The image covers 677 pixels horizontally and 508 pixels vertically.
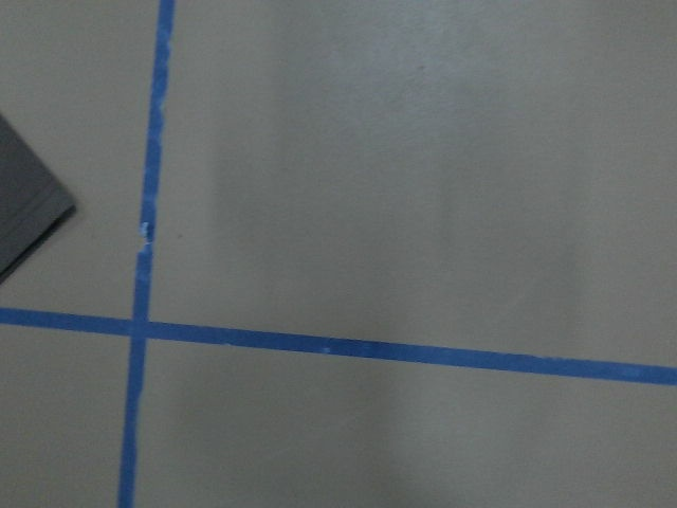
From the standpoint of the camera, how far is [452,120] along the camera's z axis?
0.282 meters

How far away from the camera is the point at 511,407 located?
0.275 m

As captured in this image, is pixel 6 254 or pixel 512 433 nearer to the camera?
pixel 512 433

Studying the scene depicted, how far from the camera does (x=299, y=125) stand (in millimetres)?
289

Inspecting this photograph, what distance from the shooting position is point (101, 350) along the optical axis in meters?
0.293

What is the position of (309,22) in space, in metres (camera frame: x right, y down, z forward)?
(-0.018, -0.137, 0.291)

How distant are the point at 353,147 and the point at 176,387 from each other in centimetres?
17.6

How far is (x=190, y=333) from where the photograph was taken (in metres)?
0.289

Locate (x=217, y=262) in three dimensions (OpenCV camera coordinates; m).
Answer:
(-0.073, 0.006, 0.290)

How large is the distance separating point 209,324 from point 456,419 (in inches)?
5.99

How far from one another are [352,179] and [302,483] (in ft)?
0.584

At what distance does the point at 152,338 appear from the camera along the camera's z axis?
29.1cm

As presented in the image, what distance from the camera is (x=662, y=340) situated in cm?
27.0

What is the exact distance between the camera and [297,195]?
0.288m

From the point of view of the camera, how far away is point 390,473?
0.278 meters

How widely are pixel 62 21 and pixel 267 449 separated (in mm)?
290

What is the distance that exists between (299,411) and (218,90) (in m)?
0.196

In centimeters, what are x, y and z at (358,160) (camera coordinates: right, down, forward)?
(1.1, -5.4, 28.5)

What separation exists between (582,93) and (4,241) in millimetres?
353

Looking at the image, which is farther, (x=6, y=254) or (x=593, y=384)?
(x=6, y=254)
